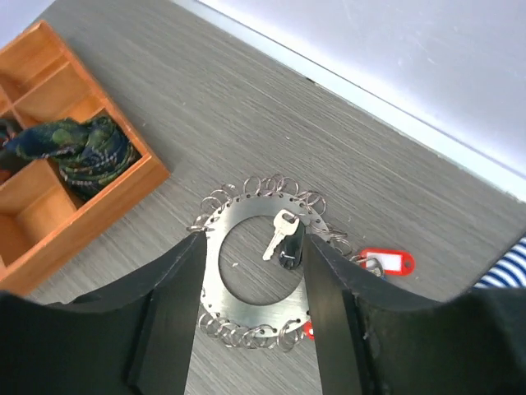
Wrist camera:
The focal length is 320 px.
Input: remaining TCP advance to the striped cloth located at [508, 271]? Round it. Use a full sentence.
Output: The fingertips would come level with the striped cloth located at [508, 271] after a forward move of 4 cm.
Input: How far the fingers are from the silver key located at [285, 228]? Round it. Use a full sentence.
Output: From the fingertips, the distance to the silver key located at [285, 228] comes to 17 cm.
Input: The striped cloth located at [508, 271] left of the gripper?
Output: No.
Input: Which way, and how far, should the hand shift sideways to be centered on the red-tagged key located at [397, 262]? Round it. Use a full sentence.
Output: The horizontal offset in the image from the tool tip to the red-tagged key located at [397, 262] is 13 cm right.
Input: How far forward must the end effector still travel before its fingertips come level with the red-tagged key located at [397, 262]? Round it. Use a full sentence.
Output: The remaining forward travel before the fingers are even with the red-tagged key located at [397, 262] is 6 cm.
